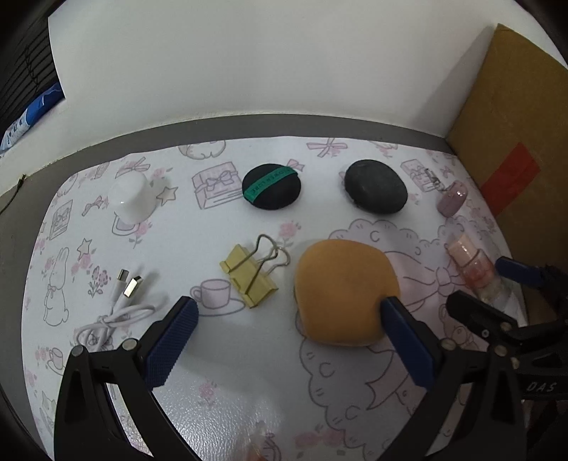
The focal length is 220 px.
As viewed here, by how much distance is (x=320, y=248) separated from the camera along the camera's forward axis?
117mm

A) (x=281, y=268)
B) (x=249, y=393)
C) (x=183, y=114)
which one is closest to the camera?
(x=249, y=393)

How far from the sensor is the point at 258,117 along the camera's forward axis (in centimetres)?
20.5

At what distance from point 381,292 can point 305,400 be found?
7.0 cm

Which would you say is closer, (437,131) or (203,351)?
(203,351)

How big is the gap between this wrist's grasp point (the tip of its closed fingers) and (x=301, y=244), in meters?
0.03

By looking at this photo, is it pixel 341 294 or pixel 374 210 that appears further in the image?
pixel 374 210

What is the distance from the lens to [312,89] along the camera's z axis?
0.629 feet

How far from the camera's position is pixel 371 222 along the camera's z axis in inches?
5.85

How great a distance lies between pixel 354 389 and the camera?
9.3cm

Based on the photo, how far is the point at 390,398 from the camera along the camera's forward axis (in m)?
0.09

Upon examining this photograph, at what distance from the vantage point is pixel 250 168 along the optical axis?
16.5 cm

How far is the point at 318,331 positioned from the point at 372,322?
2.8 cm

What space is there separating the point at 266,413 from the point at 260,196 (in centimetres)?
12.9

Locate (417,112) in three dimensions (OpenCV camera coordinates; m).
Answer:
(0.164, -0.157, 0.212)

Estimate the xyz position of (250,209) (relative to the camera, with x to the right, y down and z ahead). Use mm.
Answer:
(-26, -17, 145)

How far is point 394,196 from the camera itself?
5.83 inches

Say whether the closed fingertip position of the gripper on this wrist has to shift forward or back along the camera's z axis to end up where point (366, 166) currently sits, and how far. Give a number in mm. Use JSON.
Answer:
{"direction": "forward", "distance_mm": 27}

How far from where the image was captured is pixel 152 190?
14.8 cm

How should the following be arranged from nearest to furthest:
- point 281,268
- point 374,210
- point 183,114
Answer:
1. point 281,268
2. point 374,210
3. point 183,114

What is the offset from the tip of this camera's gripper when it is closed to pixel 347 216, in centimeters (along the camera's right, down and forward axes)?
(4.1, -4.7, 1.8)

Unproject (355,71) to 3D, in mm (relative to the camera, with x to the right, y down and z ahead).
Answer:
(68, -168, 171)

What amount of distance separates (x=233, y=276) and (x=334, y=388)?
0.08 meters

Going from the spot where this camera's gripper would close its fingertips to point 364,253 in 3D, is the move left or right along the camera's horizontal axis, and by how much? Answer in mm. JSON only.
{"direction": "right", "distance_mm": 42}

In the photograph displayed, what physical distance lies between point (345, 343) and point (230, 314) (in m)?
0.06

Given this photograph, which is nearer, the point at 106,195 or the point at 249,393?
the point at 249,393

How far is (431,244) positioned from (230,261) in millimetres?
146
